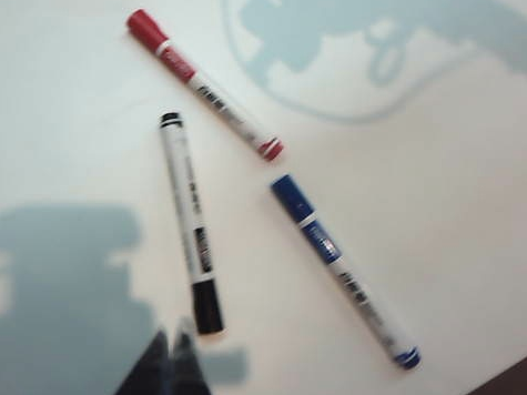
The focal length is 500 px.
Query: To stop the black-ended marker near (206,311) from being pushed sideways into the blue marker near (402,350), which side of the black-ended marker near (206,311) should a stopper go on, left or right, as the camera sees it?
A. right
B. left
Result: A. right
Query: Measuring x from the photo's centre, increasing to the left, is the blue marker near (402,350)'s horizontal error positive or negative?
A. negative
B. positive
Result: A. negative
